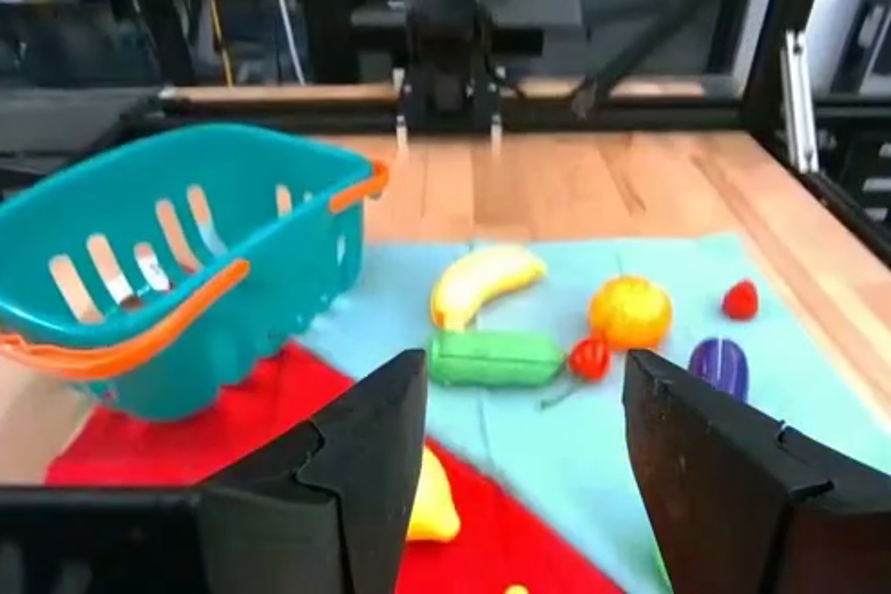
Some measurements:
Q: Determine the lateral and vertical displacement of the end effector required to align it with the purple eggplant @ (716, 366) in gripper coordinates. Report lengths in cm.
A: Go 12.4 cm right and 10.4 cm down.
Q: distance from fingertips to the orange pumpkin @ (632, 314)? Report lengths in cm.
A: I'd put it at 27.2 cm.
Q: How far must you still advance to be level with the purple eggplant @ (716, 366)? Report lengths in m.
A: The purple eggplant @ (716, 366): 0.193 m.
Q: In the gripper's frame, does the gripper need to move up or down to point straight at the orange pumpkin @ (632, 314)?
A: You'd move down.
